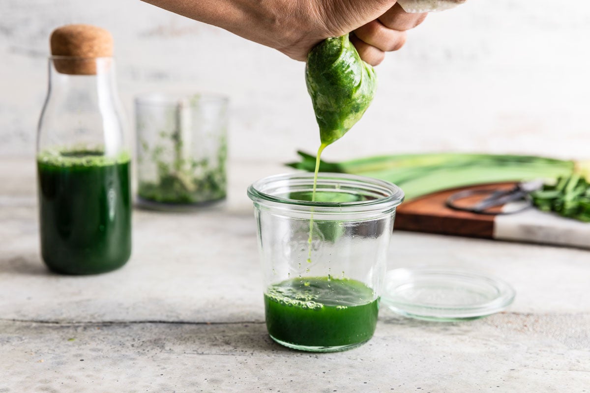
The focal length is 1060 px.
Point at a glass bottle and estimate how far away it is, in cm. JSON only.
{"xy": [82, 168], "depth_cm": 81.5}
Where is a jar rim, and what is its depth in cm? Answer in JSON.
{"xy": [327, 179], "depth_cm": 74.5}
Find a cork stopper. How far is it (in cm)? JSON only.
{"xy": [79, 47], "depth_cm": 79.6}
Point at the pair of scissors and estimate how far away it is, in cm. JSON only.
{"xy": [496, 199], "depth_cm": 98.4}
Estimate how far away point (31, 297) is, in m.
0.79
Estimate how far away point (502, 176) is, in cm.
107.8
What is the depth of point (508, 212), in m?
0.96
